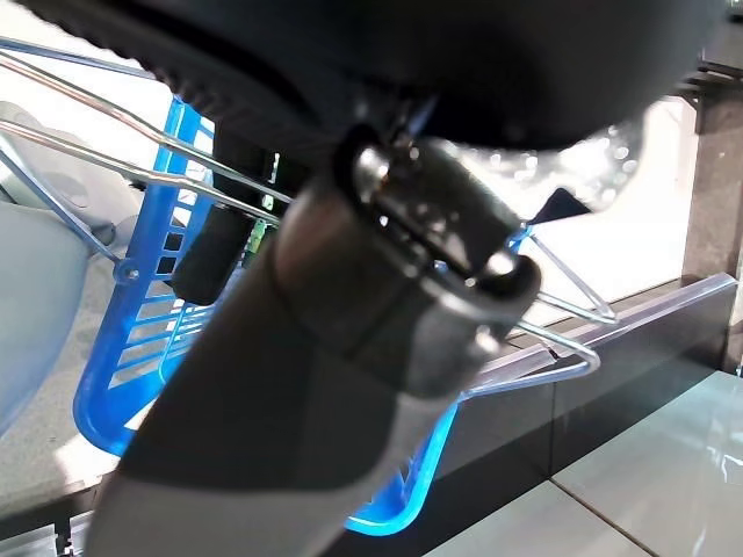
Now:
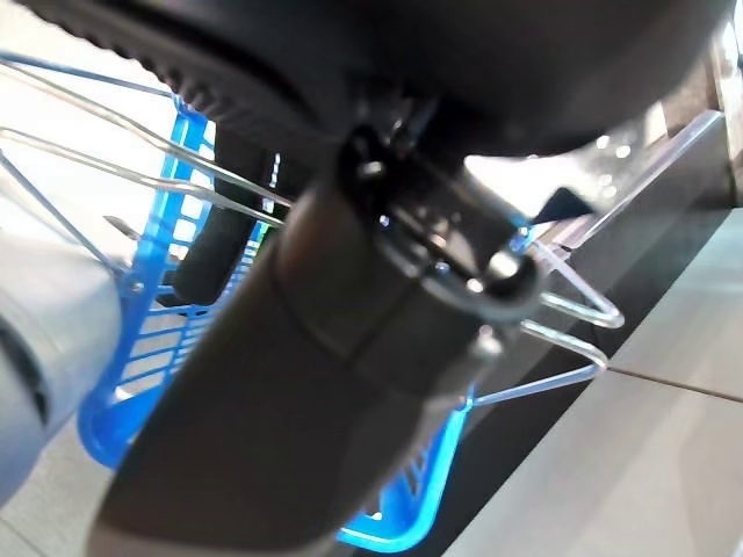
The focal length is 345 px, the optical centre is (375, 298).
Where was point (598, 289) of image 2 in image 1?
[570, 402]
